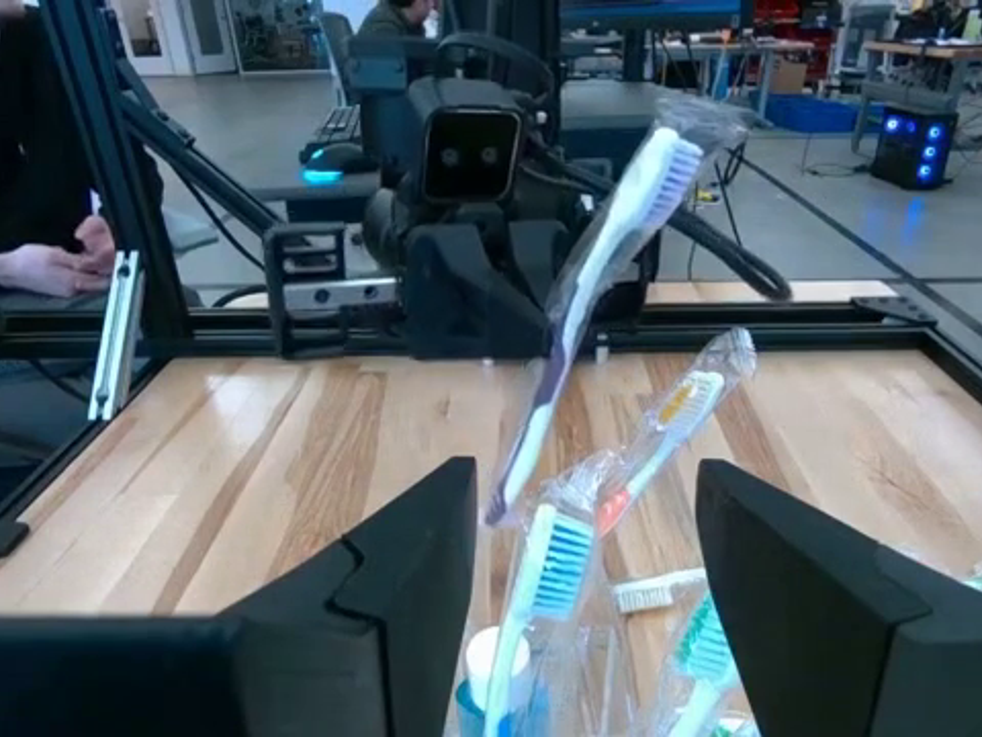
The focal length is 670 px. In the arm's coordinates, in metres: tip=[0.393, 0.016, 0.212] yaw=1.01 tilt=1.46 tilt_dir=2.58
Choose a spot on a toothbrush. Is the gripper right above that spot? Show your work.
Toothbrush: pixel (657, 181)
Going straight down, the gripper lands: below the image
Error right in the image ~ 0.026 m
Error up in the image ~ 0.096 m
Image right, in the arm's axes = (cos(yaw), sin(yaw)) = (cos(1.01), sin(1.01)) = (0.532, 0.847)
Image up, in the arm's axes = (-sin(yaw), cos(yaw)) = (-0.847, 0.532)
Move = error right * image right + error up * image up = 0.026 * (0.532, 0.847) + 0.096 * (-0.847, 0.532) = (-0.067, 0.073) m
New position = tip + move = (0.393, 0.016) + (-0.067, 0.073) = (0.326, 0.089) m
Distance to move = sqrt((-0.067)**2 + 0.073**2) = 0.099 m
Lined up (within 0.02 m)? 0.099 >= 0.02, so no
